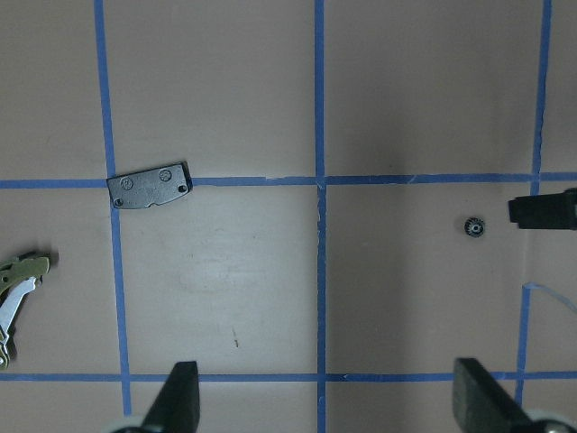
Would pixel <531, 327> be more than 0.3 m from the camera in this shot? Yes.
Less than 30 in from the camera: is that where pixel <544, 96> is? Yes.
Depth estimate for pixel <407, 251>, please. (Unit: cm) 48.6 cm.
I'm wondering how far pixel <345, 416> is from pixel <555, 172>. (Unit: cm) 37.9 cm.
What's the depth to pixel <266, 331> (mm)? 503 mm.
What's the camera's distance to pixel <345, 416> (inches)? 20.4 in.
